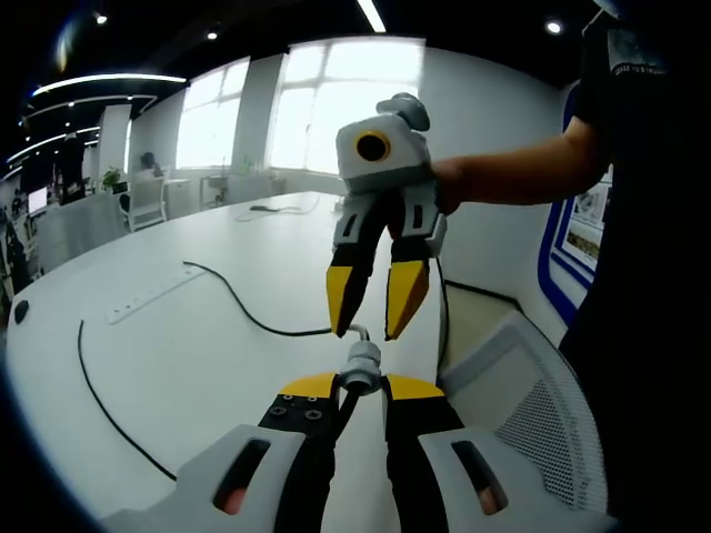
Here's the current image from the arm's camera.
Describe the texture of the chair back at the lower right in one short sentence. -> The chair back has a mesh texture with many small holes.
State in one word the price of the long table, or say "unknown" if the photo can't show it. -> Unknown
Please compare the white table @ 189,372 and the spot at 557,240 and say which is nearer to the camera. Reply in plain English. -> The nearer to the camera, of the white table @ 189,372 and the spot at 557,240, is the white table @ 189,372.
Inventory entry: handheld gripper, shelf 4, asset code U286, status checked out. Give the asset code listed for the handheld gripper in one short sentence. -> The asset code listed for the handheld gripper is U286.
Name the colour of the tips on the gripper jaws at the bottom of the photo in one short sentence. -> The tips of the gripper jaws are yellow.
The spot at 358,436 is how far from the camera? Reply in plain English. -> Measured from the camera, the spot at 358,436 is 9.2 inches away.
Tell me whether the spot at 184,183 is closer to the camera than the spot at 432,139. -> Nope.
